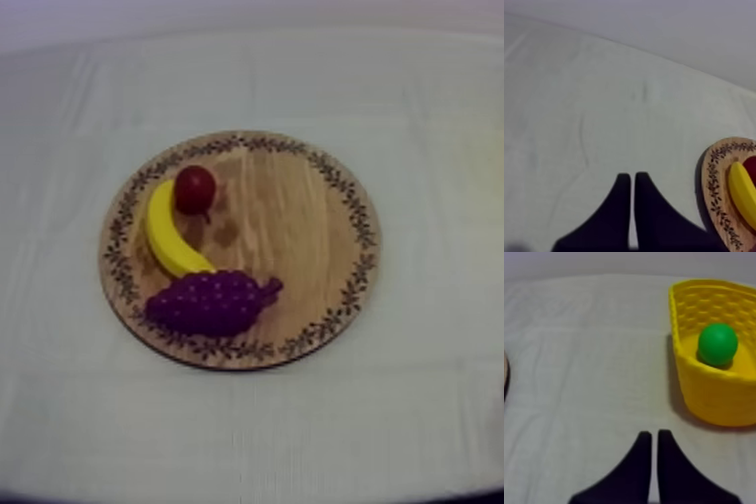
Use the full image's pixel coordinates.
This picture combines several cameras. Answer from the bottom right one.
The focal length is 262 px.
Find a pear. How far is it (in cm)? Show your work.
Location: (717, 343)
Edge pixels: (698, 338), (736, 351)
Size in the image = √((736 − 698)² + (351 − 338)²) = 40 px
True size ≈ 5.8 cm
Distance from the camera = focal length × true size ÷ size in the image = 262 × 5.8 ÷ 40 = 38.0 cm
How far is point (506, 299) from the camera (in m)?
0.50
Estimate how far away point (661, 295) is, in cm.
53.8
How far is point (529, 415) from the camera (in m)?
0.30
